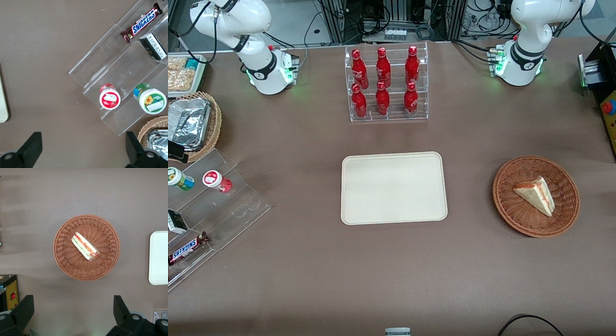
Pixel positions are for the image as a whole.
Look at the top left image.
> Along the viewing direction, how far away is the green gum at x=152, y=100?
A: 47.6 cm
B: 76.8 cm
C: 29.5 cm
C
> Along the viewing direction, how far away is the red canister at x=110, y=98?
A: 36.7 cm
B: 60.2 cm
C: 98.8 cm
D: 22.4 cm
A
> Along the viewing direction, how far away is the surface at x=134, y=81?
A: 92.2 cm
B: 46.1 cm
B
> Along the viewing direction, how far away is the surface at x=93, y=147?
A: 36.6 cm
B: 59.7 cm
B
> Along the viewing direction, how far away is the surface at x=142, y=60?
A: 44.2 cm
B: 27.3 cm
A
> Along the viewing direction, how far away is the surface at x=51, y=36?
A: 72.7 cm
B: 102.7 cm
C: 51.5 cm
C
